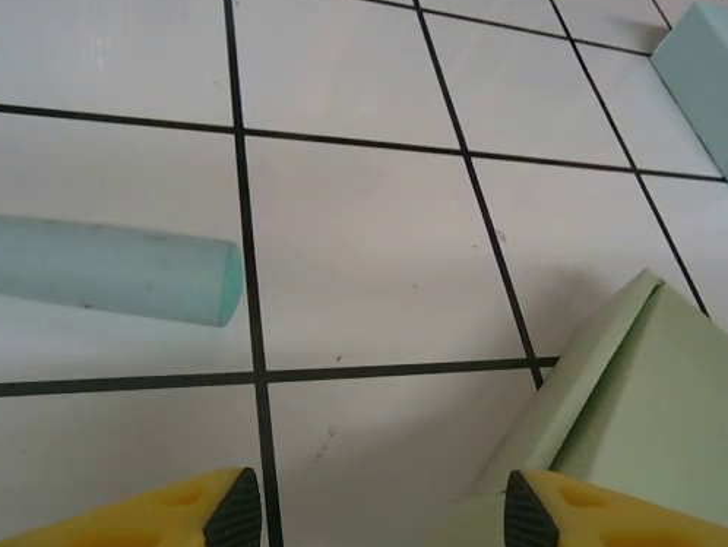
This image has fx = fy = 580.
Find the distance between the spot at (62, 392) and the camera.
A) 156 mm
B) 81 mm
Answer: A) 156 mm
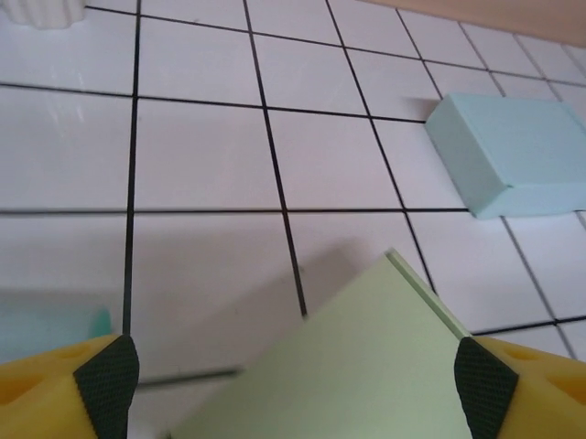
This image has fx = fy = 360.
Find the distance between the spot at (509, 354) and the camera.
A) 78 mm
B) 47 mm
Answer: A) 78 mm
